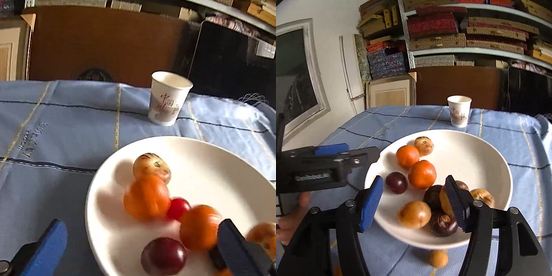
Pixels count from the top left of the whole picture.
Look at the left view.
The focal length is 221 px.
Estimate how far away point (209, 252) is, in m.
0.208
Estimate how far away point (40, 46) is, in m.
0.948
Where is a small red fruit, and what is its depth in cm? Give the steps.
Location: (179, 209)
Endpoints: (175, 220), (182, 198)
Span in the image = √((182 - 175)² + (220 - 198)²) = 23 px
True span ≈ 2.4 cm
Distance from the camera = focal length × true span / span in the image = 221 × 2.4 / 23 = 23.1 cm
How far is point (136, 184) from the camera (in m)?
0.212
